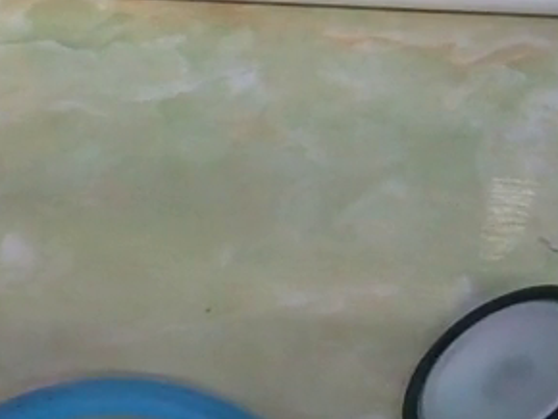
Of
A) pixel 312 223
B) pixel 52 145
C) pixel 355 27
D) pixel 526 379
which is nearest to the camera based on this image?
pixel 526 379

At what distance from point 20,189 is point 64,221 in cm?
1.9

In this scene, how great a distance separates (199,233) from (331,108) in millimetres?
58

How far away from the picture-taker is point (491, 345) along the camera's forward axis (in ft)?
0.530

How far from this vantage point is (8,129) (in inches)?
8.91

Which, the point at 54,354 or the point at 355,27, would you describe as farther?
the point at 355,27

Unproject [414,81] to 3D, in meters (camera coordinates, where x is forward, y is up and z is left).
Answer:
(0.232, 0.039, -0.041)

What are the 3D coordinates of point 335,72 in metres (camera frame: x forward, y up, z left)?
(0.236, 0.043, -0.017)

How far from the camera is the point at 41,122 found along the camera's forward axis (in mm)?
227

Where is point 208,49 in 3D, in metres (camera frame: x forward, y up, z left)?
(0.245, 0.053, 0.023)

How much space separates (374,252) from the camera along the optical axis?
19.3cm

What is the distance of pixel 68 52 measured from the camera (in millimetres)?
247

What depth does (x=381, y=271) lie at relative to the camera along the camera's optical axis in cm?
19.0

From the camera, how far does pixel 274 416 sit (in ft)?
0.549

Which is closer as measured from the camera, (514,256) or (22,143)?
(514,256)

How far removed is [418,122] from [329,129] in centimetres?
2.6

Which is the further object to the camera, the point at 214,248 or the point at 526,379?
the point at 214,248

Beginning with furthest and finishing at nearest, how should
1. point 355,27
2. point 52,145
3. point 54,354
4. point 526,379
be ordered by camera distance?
point 355,27, point 52,145, point 54,354, point 526,379

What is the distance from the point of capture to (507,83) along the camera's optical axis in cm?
23.0

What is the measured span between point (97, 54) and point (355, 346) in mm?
133

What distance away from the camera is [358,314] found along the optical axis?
0.182 meters

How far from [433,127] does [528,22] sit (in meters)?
0.059

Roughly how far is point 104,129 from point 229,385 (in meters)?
0.092
